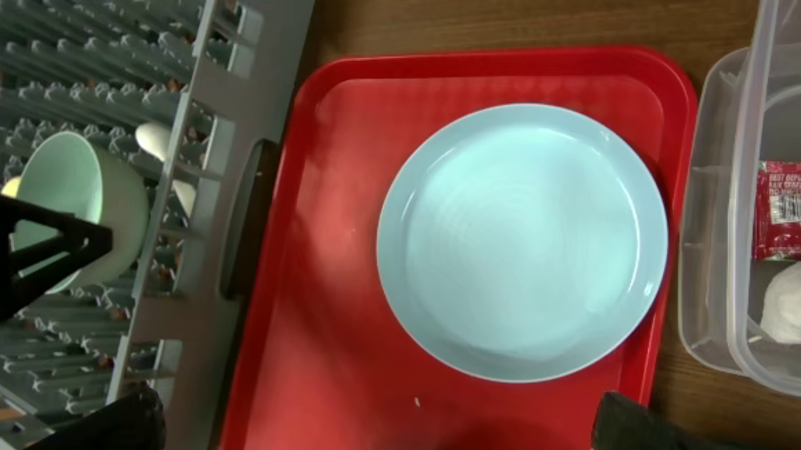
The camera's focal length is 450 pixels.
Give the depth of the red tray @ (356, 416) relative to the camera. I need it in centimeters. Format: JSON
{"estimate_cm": 34.3}
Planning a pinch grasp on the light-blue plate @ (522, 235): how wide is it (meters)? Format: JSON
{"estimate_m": 0.185}
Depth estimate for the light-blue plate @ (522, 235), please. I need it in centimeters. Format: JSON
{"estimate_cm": 30.7}
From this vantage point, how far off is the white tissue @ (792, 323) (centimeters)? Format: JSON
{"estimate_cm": 21.7}
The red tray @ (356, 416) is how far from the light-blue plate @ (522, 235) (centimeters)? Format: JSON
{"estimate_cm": 18.3}
